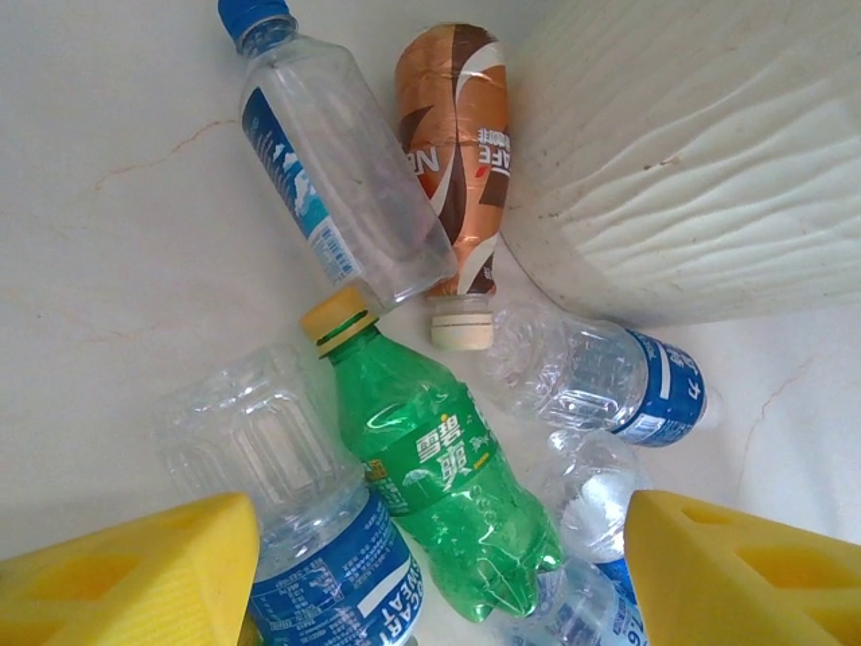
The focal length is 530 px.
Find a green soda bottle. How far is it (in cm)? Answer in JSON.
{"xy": [420, 436], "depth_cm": 21.9}
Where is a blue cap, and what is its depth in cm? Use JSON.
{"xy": [244, 19], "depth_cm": 23.5}
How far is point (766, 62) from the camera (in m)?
0.176
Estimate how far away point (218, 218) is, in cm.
25.0
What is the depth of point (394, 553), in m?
0.204
